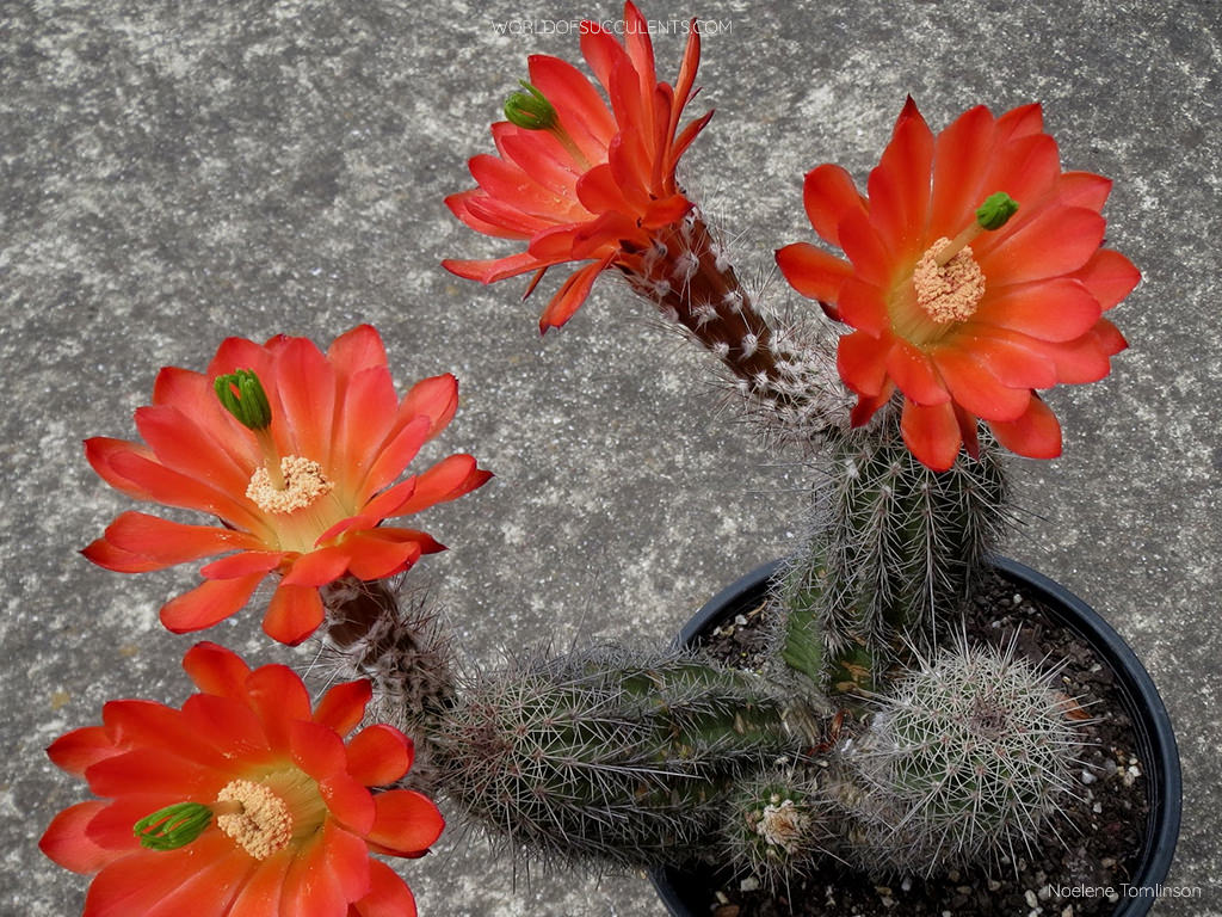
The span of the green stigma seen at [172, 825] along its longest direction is 1.2 centimetres.
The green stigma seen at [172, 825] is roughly 0.7 centimetres across.
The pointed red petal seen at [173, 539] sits 28.0 centimetres from the camera.
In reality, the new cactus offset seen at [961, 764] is 4.2 centimetres wide.
